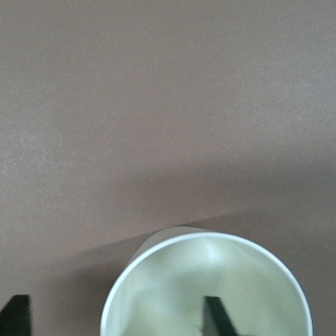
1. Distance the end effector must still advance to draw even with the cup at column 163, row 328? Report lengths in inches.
approximately 1.2 inches
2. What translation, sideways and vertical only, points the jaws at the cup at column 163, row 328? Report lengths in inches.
right by 1.0 inches; down by 0.8 inches
